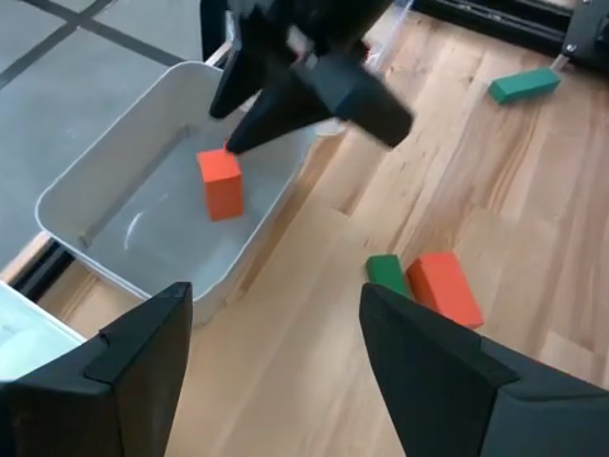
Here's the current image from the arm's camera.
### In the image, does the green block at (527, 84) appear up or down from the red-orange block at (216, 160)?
up

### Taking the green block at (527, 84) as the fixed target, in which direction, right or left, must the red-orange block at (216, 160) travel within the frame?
right

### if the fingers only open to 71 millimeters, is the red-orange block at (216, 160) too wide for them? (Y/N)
N

